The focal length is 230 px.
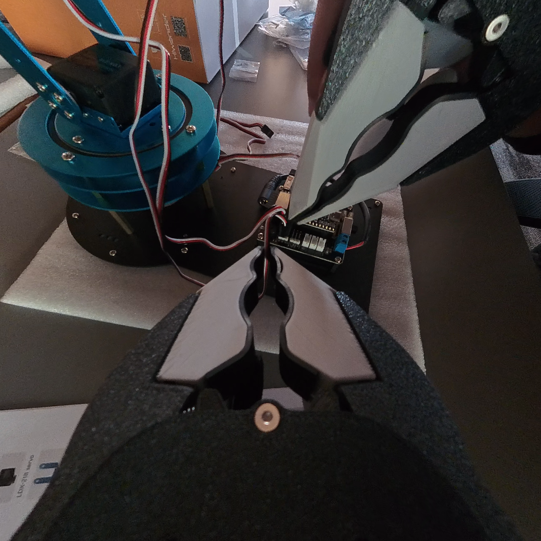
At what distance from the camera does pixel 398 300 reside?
18.7 cm

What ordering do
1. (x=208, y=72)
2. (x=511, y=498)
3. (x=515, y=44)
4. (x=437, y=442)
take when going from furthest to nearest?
(x=208, y=72), (x=511, y=498), (x=515, y=44), (x=437, y=442)

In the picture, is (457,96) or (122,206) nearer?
(457,96)

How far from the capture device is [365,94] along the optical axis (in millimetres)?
93

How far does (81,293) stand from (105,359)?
55 millimetres

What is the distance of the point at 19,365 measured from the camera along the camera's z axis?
15.5 cm

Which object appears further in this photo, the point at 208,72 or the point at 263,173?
the point at 208,72

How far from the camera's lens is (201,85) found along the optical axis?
32.2cm

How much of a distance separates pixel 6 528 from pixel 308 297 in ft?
0.654

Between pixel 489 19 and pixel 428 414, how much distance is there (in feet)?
0.401

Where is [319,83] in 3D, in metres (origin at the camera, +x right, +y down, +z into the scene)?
(0.024, -0.092, 0.111)

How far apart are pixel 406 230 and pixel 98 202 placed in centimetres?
25.4

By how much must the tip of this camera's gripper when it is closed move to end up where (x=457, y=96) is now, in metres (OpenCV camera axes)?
(0.077, -0.057, -0.059)

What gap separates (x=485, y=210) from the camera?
0.790 feet

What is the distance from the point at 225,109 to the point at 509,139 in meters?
0.328

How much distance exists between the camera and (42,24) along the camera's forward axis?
1.009 feet

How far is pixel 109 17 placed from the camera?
0.131 metres

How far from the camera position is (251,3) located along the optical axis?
390 millimetres

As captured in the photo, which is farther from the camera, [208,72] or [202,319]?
[208,72]

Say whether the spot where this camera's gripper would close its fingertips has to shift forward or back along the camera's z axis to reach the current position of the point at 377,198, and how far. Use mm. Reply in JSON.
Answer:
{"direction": "forward", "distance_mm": 85}

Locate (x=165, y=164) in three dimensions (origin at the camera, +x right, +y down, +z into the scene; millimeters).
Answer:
(-57, -57, 123)

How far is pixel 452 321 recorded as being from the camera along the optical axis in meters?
0.184

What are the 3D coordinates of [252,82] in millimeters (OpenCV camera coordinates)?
(-27, -277, 335)

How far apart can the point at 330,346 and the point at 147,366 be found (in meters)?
0.056

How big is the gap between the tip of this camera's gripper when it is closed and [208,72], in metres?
0.316

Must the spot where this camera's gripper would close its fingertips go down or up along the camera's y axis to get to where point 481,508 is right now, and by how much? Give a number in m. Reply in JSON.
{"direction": "down", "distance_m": 0.059}

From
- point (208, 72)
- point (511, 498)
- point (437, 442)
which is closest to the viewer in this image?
point (437, 442)
